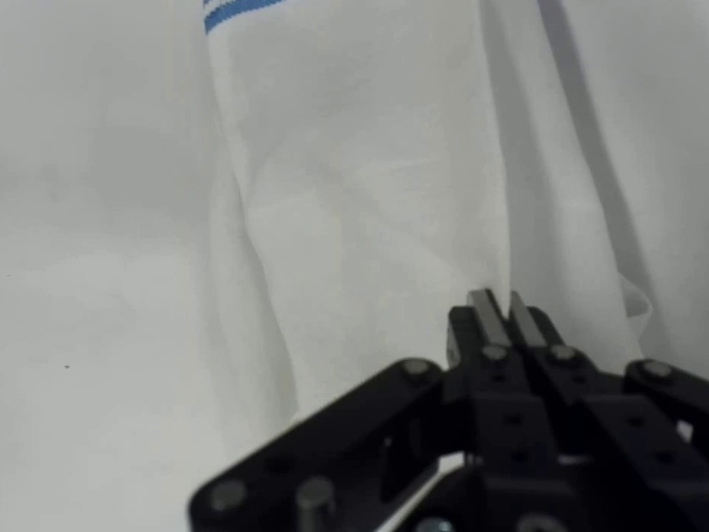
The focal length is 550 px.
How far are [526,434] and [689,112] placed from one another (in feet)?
0.63

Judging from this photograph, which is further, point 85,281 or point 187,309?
point 85,281

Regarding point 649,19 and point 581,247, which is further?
point 649,19

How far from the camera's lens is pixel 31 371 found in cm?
36.5

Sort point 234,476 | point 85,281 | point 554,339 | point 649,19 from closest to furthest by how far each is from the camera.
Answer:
point 234,476 → point 554,339 → point 649,19 → point 85,281

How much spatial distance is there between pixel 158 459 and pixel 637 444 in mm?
301

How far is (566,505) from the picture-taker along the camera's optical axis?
74mm

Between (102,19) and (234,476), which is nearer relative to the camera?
(234,476)

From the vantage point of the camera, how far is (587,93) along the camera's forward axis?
23.5 cm

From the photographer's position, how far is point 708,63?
0.714ft

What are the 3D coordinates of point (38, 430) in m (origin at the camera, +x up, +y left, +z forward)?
(-0.104, 0.199, 0.365)

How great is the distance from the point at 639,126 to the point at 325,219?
0.456 ft

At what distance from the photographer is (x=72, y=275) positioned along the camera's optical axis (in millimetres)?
348

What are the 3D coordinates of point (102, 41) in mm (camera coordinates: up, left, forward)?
(131, 146, 334)

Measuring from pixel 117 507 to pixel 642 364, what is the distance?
32.8cm

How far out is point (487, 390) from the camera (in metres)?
0.11

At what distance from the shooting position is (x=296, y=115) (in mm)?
237

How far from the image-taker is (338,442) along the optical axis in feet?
0.32

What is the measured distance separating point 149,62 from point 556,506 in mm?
322

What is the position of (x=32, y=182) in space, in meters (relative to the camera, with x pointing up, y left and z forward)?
(0.052, 0.199, 0.358)

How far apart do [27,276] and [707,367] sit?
0.38m

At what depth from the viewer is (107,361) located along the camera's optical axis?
0.34 meters

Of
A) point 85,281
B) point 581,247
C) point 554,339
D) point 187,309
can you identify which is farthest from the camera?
point 85,281
